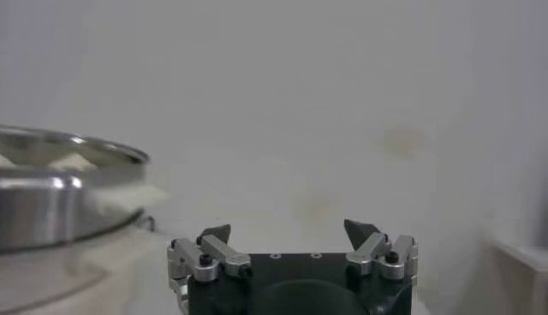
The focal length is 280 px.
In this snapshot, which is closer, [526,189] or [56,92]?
[526,189]

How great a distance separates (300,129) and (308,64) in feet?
0.47

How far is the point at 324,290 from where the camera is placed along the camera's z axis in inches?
5.28

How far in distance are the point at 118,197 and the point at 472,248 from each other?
70.2 cm

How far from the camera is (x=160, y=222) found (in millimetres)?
672

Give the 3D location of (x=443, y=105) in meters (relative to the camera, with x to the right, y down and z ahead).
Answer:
(0.360, -0.123, 0.603)

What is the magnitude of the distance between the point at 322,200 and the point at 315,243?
10.0cm

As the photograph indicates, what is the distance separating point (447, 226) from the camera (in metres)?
0.62

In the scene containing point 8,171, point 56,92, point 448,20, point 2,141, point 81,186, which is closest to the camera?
point 8,171

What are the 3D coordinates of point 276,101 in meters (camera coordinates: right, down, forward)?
(0.002, -0.137, 0.631)

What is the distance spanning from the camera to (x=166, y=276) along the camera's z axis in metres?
0.51

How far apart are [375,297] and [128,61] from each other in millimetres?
747

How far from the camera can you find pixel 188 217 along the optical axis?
0.66 m

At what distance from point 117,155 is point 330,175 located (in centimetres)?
41.9

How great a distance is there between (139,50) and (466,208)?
0.84m

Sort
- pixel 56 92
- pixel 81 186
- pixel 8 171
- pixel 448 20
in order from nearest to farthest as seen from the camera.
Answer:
pixel 8 171, pixel 81 186, pixel 448 20, pixel 56 92

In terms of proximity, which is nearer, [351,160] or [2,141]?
[2,141]

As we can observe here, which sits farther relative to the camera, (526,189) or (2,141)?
(526,189)

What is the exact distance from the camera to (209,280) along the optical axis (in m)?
0.14

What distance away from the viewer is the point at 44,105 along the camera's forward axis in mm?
696

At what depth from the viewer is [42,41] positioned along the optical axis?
0.69m

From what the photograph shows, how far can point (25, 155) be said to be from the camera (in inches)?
17.35

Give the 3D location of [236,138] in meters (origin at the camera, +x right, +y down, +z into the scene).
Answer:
(-0.090, -0.056, 0.646)
